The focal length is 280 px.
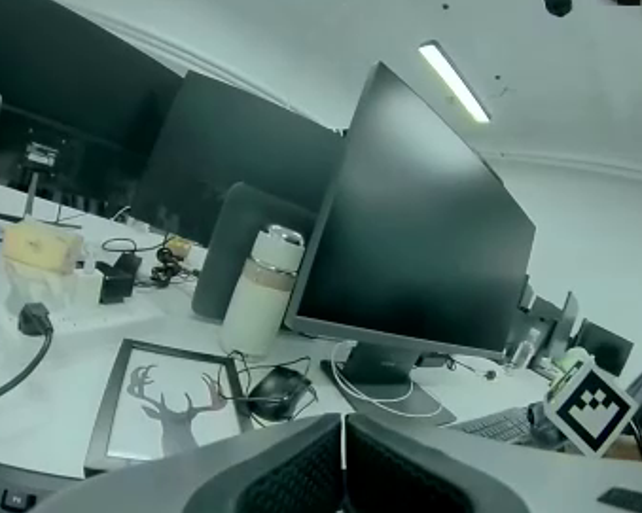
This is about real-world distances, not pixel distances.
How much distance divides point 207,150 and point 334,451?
65.1 cm

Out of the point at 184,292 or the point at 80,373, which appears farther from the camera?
the point at 184,292

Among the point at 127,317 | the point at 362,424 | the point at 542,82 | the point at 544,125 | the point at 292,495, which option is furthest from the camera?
the point at 544,125

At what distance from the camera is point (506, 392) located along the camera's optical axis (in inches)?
27.32

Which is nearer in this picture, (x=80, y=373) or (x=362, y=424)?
(x=362, y=424)

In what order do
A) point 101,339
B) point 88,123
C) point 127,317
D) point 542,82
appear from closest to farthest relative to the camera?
point 101,339
point 127,317
point 88,123
point 542,82

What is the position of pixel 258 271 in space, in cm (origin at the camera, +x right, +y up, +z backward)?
(-8.9, -2.1, -40.1)

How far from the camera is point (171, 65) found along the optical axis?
7.911 ft

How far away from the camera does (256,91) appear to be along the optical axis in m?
2.790

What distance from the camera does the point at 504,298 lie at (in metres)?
0.516

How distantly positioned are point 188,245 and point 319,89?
3.113m

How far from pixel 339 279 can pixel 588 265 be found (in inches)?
134.73

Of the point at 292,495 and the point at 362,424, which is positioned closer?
the point at 292,495

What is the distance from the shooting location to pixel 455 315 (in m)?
0.424

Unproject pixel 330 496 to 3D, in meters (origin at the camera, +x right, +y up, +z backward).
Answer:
(0.002, -0.088, -0.084)

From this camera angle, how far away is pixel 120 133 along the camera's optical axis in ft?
1.889

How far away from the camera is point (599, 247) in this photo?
2.264 m

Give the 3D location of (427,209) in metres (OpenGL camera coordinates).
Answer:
(0.139, 0.064, -0.362)

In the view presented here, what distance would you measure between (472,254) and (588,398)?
0.964 feet

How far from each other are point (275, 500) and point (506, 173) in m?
4.232

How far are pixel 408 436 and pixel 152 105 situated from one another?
2.638ft

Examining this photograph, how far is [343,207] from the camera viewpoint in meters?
0.298

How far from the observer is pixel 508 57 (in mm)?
2343
